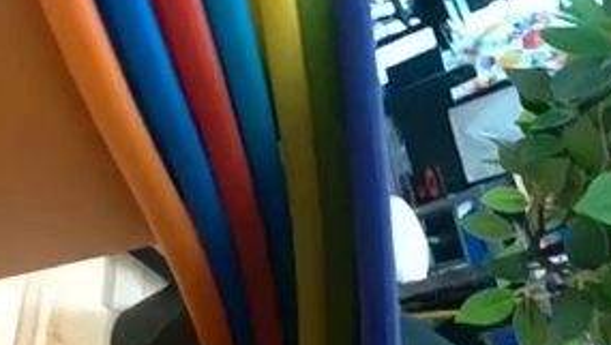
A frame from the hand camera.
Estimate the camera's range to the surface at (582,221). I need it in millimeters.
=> Its depth is about 361 mm.
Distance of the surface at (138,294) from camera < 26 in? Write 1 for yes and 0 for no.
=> 1
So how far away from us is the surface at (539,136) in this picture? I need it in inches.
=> Approximately 15.2 in.
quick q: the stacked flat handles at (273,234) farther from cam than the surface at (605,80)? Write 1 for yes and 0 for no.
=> 0
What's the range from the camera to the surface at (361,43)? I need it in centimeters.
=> 6.3 cm from the camera.
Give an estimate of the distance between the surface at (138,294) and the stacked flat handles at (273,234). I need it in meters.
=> Around 0.459 m.
